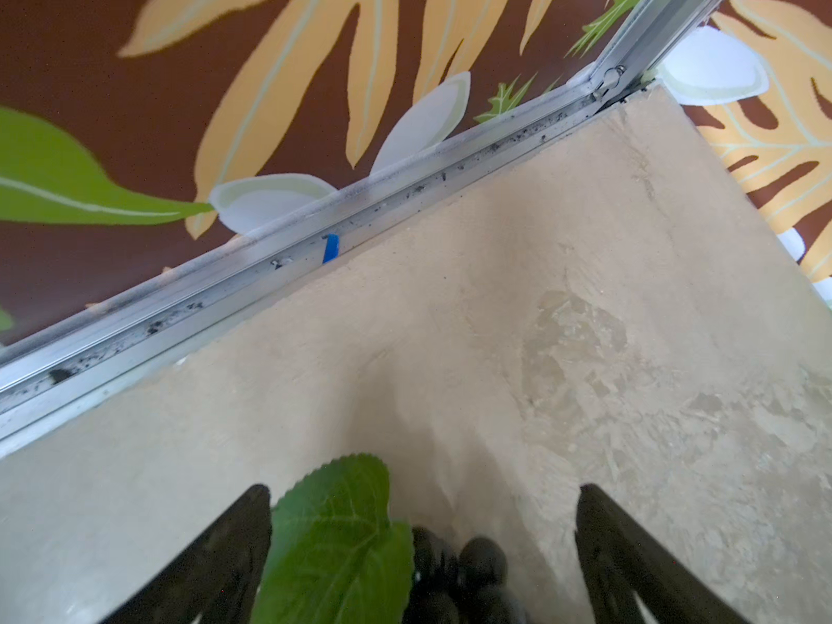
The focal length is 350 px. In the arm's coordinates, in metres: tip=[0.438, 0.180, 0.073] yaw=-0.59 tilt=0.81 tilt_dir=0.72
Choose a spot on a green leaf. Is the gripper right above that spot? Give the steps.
Green leaf: pixel (8, 167)
Where the gripper would land: (392, 488)
Offset right in the picture ~ -0.117 m
Offset up in the picture ~ 0.085 m
Picture right, in the arm's axes = (cos(yaw), sin(yaw)) = (cos(-0.59), sin(-0.59)) = (0.831, -0.556)
Picture up, in the arm's axes = (-sin(yaw), cos(yaw)) = (0.556, 0.831)
Move = offset right * picture right + offset up * picture up = -0.117 * (0.831, -0.556) + 0.085 * (0.556, 0.831) = (-0.050, 0.136) m
Goal = tip + move = (0.438, 0.180) + (-0.050, 0.136) = (0.388, 0.316) m
Distance to move = sqrt((-0.050)**2 + 0.136**2) = 0.145 m
Lined up (within 0.02 m)? 0.145 >= 0.02, so no
